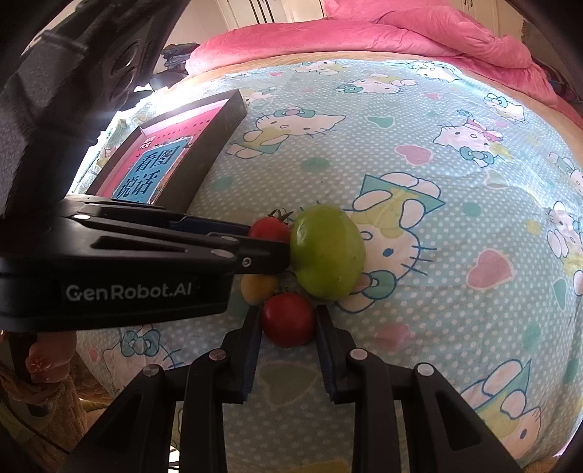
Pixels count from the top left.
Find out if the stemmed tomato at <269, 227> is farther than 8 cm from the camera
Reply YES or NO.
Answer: YES.
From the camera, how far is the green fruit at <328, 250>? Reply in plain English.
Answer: Seen from the camera, the green fruit at <328, 250> lies at a depth of 10.7 cm.
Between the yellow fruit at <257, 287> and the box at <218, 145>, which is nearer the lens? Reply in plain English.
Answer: In this photo, of the box at <218, 145> and the yellow fruit at <257, 287>, the one closer to the camera is the yellow fruit.
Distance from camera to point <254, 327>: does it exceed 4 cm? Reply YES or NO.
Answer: YES.
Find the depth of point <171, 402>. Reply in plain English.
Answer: The camera is separated from point <171, 402> by 6.1 cm.
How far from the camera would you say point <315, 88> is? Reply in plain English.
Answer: The range from the camera to point <315, 88> is 26.6 cm.
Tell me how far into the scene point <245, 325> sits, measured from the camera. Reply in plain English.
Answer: Point <245, 325> lies at roughly 9.7 cm from the camera.
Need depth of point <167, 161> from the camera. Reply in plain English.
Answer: From the look of it, point <167, 161> is 23.2 cm from the camera.
